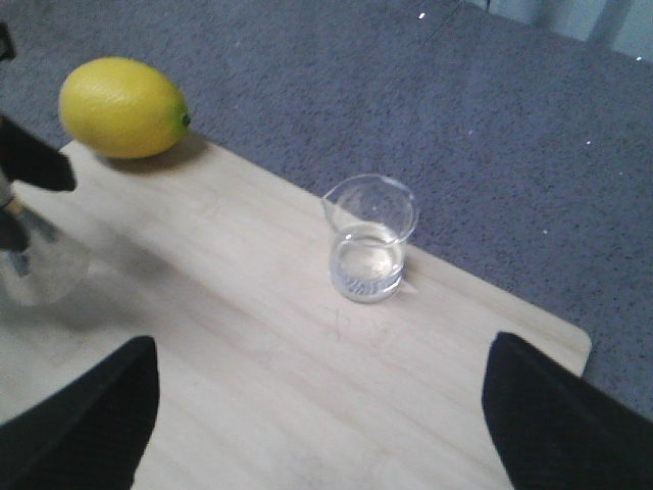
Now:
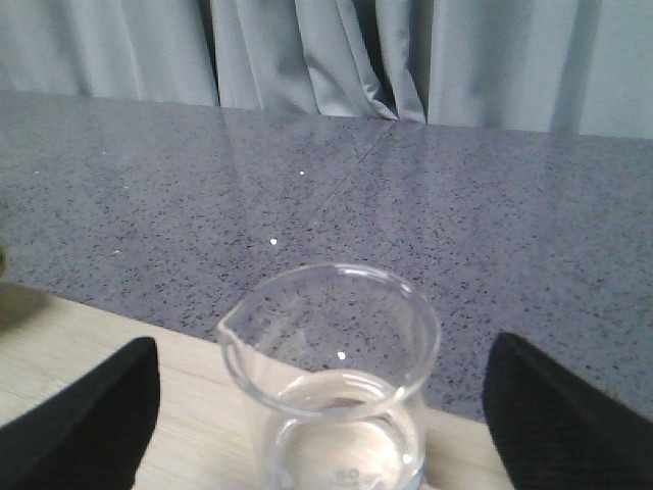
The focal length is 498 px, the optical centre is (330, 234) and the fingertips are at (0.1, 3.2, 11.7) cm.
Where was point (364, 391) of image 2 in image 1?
[381, 235]
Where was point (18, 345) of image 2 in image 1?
[196, 172]
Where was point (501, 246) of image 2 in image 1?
[497, 148]
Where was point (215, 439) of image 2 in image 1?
[304, 242]
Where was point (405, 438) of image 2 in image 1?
[396, 258]
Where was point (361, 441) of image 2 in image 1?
[375, 256]
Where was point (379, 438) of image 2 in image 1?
[384, 256]
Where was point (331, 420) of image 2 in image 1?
[364, 248]
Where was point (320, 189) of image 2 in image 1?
[383, 73]
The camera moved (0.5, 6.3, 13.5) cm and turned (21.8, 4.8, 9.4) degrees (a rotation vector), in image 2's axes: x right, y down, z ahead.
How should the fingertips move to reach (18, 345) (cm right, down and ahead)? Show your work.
Match in image 1: (196, 172)
Lens distortion: small
With the camera's turn undone = (196, 172) rotated by (-21.8, -4.8, -9.4) degrees = (152, 393)
Disparity in x = 152 − 18 = 134 px
Pixels from centre = 152 − 330 = -178 px
Depth = (focal length × move right − pixels from centre × move ahead) / disparity = (498 × 0.5 − (-178) × 13.5) / 134 = (249 − (-2403)) / 134 = 2652 / 134 = 19.8 cm
Right of the camera ≈ -12.2 cm
Down from the camera ≈ 4.4 cm
From the fingertips = (right, down, depth) − fingertips = (-12.2, 4.4, 19.8) − (0.1, 3.2, 11.7) = (-12.3, 1.2, 8.1) cm
Between the fingers? no
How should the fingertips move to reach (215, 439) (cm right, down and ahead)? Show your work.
Match in image 1: (304, 242)
Lens distortion: small
With the camera's turn undone = (304, 242) rotated by (-21.8, -4.8, -9.4) degrees = (276, 451)
Disparity in x = 276 − 215 = 61 px
Pixels from centre = 276 − 330 = -54 px
Depth = (focal length × move right − pixels from centre × move ahead) / disparity = (498 × 0.5 − (-54) × 13.5) / 61 = (249 − (-729)) / 61 = 978 / 61 = 16.0 cm
Right of the camera = (x − centre x) × depth / focal length = (215 − 330) × 16.0 / 498 = -3.7 cm
Down from the camera = (y − centre y) × depth / focal length = (439 − 234) × 16.0 / 498 = 6.6 cm
From the fingertips = (right, down, depth) − fingertips = (-3.7, 6.6, 16.0) − (0.1, 3.2, 11.7) = (-3.8, 3.4, 4.3) cm
Between the fingers? no
